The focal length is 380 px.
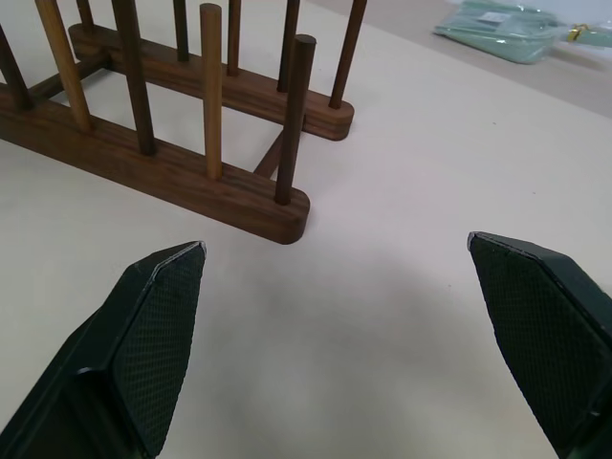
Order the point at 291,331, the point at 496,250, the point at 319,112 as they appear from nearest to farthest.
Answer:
the point at 496,250 → the point at 291,331 → the point at 319,112

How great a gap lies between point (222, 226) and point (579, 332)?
0.155 m

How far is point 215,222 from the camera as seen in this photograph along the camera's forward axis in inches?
7.50

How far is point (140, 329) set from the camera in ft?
0.212

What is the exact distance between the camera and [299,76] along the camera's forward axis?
0.142 meters

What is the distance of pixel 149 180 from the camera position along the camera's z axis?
0.618ft

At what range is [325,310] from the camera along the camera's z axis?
6.44 inches

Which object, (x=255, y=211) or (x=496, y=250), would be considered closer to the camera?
(x=496, y=250)

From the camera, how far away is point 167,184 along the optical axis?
0.185 m

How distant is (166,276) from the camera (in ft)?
0.252

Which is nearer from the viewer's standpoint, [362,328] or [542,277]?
[542,277]

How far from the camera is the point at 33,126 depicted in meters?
0.192

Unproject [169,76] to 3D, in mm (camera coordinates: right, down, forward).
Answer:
(-90, -105, 257)

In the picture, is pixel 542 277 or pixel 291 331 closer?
pixel 542 277

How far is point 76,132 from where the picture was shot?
7.46 inches

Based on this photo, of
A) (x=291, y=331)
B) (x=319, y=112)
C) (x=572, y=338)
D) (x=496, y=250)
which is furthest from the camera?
(x=319, y=112)

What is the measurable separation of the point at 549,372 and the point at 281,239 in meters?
0.128

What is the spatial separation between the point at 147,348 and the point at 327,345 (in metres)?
0.095

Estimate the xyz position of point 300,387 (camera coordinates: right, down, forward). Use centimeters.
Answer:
(0.0, 5.8, 13.6)

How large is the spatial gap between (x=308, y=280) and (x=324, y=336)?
3.0 centimetres

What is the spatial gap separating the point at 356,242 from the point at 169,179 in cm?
9.8

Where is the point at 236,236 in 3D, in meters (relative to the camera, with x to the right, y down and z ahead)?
(-0.032, 0.004, 0.188)

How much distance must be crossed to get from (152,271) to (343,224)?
140 mm
